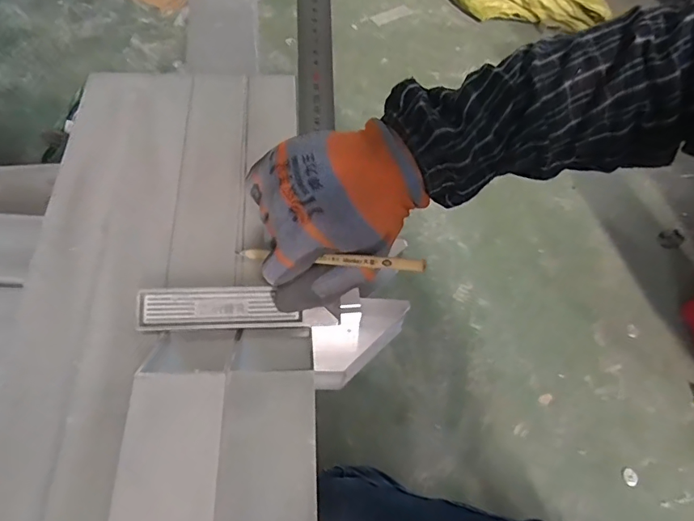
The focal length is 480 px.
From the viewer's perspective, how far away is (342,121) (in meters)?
1.404

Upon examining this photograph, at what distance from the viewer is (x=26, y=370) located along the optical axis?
1.034 ft

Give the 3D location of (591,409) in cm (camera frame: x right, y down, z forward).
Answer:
(50.4, 30.7, 99.0)

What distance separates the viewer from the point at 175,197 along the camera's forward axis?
0.411 meters

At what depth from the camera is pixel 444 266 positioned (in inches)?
45.34

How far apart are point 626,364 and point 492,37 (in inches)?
45.80

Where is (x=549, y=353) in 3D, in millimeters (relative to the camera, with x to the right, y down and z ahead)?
(446, 206, 1059)

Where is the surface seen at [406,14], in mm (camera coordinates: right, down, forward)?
(205, -846, 1656)

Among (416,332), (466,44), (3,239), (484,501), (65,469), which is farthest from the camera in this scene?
(466,44)

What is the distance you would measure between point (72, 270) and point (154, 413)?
152 millimetres

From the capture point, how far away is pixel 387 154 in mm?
323

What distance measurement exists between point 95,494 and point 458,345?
859mm

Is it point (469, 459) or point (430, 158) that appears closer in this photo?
point (430, 158)

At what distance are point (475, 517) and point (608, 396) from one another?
0.730 meters

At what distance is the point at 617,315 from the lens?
112.1 cm

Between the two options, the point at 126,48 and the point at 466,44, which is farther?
the point at 466,44

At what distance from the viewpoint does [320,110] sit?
1.235ft

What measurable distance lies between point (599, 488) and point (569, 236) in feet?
1.926

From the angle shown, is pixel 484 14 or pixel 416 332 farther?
pixel 484 14

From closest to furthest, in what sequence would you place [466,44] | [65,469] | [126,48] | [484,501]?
[65,469]
[484,501]
[126,48]
[466,44]

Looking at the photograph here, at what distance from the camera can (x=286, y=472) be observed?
248 millimetres

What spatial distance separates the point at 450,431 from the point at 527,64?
0.781 meters

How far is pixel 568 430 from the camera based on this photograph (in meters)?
0.964
